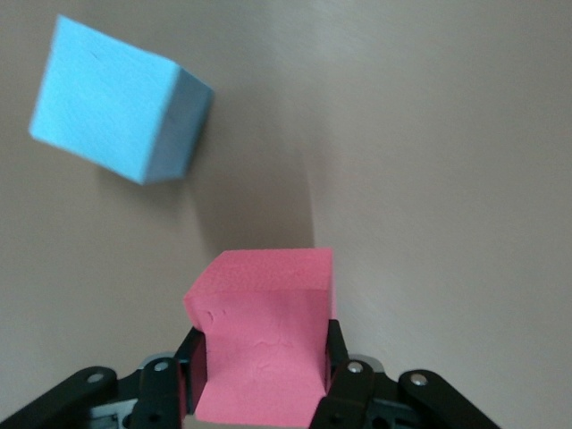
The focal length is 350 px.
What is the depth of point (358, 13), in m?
0.208
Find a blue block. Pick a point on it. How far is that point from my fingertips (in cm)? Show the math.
Where the fingertips would meet: at (267, 349), depth ≈ 16.4 cm
Blue block: at (118, 105), depth ≈ 16.2 cm
Ahead = object depth - fingertip depth = 16.2 - 16.4 = -0.2 cm
Right of the fingertips ≈ -7.0 cm
Down from the fingertips ≈ -11.6 cm
Total distance = √(ahead² + right² + down²) = √((-0.2)² + (-7.0)² + (-11.6)²) = 13.5 cm
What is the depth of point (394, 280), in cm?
23.5
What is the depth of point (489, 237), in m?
0.227
